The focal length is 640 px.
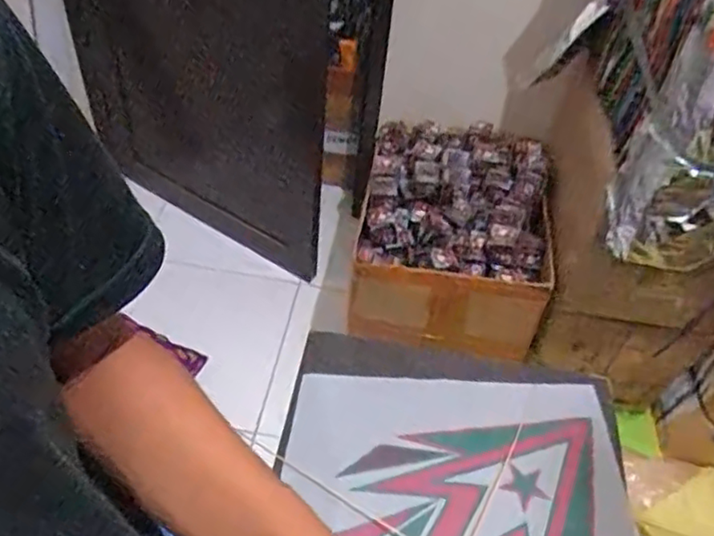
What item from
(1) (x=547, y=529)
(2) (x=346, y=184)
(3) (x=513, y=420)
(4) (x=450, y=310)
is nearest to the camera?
(1) (x=547, y=529)

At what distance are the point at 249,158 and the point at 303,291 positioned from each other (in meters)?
0.433

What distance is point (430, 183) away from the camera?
1561mm

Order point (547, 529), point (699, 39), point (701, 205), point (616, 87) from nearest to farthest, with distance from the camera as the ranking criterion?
point (547, 529) → point (699, 39) → point (701, 205) → point (616, 87)

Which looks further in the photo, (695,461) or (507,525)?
(695,461)

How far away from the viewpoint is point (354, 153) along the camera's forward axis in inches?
81.51

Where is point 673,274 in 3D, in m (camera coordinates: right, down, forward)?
(0.628, 0.014, 1.262)

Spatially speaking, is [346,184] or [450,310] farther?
[346,184]

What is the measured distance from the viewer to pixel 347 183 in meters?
2.144

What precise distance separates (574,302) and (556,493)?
0.810m

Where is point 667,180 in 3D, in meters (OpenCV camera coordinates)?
(0.492, -0.138, 1.009)

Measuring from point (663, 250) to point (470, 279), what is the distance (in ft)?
1.318

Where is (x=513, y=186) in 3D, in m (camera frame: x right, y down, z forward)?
(0.379, -0.198, 1.544)

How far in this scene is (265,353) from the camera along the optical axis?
1.968 metres

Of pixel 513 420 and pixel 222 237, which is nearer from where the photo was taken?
pixel 513 420

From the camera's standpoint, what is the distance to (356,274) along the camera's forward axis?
142.7 centimetres

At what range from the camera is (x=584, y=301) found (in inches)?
56.68

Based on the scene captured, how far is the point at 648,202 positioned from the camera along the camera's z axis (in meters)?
1.049

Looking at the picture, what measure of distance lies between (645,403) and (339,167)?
1.170m

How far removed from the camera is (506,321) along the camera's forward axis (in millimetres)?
1403

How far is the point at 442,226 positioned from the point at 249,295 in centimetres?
76.5

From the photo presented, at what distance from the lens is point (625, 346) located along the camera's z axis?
58.62 inches

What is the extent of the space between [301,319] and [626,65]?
44.38 inches
